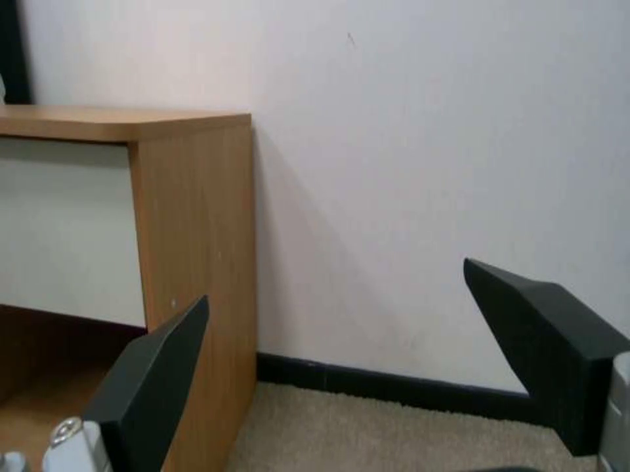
(1) How far away does the surface at x=283, y=316 sit from the point where this was shot, in millimeters?
Solution: Looks like 700 mm.
(2) Give me the depth of the table at x=190, y=217. In millimeters, please.
Solution: Its depth is about 407 mm.
(3) Determine whether the wall at x=427, y=164 or the surface at x=148, y=265 is closer to the camera.
Solution: The nearer one is the surface at x=148, y=265.
(4) Taking the surface at x=215, y=173 as the closer one, how much farther is the surface at x=354, y=114, in millimeters?
Solution: The surface at x=354, y=114 sits 106 mm further back.
(5) Depth to the surface at x=606, y=94, please. In millimeters, please.
Solution: It's 503 mm away.
(6) depth of the surface at x=239, y=252
In millimeters, please.
Solution: Its depth is about 581 mm.
(7) Tell me how far into the scene the surface at x=20, y=423 sits, measured from the camera. In millimeters, please.
Solution: It's roughly 507 mm from the lens.
